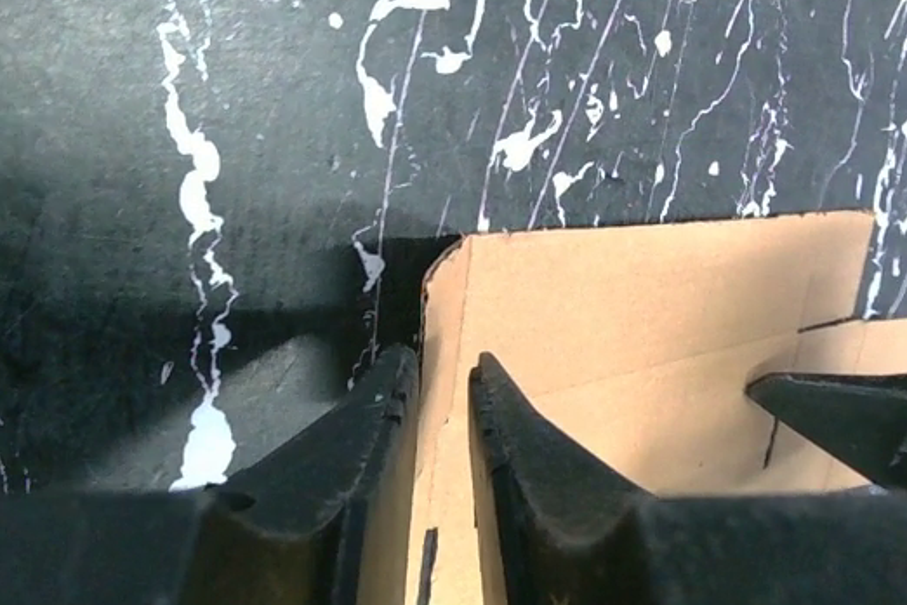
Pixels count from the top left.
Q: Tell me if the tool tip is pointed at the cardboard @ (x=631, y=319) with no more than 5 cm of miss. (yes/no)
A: No.
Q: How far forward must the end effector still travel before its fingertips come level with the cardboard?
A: 5.2 cm.
